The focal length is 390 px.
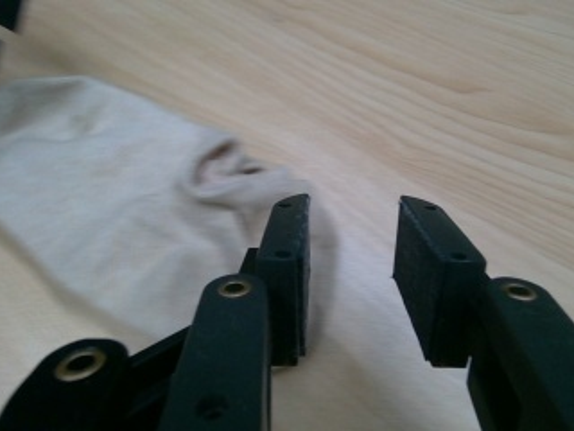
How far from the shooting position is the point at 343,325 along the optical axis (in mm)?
136

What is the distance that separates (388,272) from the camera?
0.15 metres

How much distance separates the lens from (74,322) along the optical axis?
0.14 meters

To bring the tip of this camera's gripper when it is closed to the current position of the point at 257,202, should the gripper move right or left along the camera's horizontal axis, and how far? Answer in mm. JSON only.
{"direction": "left", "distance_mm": 31}

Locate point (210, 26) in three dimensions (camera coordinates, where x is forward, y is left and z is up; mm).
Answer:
(253, 48, 121)

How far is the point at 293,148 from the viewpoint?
7.36 inches

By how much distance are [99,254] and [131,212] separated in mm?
19

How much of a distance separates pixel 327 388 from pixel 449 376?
41mm

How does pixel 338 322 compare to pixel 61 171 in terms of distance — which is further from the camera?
pixel 61 171

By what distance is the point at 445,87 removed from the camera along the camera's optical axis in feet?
0.68

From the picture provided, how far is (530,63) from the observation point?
218 millimetres

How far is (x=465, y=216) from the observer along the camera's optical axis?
0.16m

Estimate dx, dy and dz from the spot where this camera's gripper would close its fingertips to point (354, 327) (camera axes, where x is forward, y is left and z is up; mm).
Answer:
(24, -5, -33)

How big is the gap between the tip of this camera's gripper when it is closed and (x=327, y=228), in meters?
0.05

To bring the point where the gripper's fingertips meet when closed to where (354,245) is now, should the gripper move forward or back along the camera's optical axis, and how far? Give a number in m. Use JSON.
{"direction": "forward", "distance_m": 0.044}

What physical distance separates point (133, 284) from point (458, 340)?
4.46 inches

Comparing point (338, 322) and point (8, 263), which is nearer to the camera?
point (338, 322)

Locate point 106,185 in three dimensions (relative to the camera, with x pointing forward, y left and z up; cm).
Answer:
(17.0, 7.5, 1.2)

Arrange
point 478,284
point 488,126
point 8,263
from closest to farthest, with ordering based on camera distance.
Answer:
point 478,284 → point 8,263 → point 488,126

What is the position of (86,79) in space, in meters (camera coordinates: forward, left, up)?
(0.207, 0.101, 0.069)

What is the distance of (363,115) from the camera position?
198mm

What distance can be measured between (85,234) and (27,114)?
8.3 centimetres

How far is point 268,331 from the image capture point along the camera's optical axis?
62mm

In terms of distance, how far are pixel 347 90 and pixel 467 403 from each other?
15.9cm

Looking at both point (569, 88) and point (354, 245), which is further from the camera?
point (569, 88)

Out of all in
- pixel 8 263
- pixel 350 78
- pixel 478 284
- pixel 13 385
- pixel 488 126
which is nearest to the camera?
pixel 478 284
